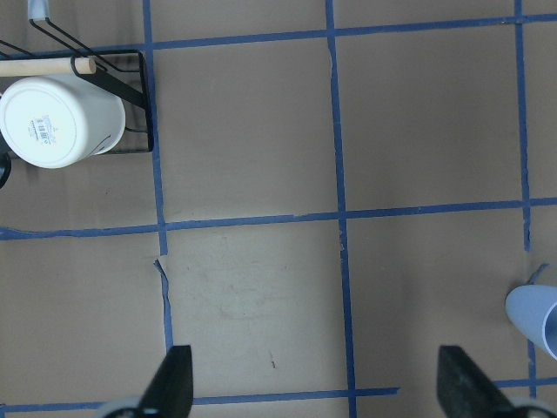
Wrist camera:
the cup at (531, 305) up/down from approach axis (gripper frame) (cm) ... 8.3 down
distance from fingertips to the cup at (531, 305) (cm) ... 41.1
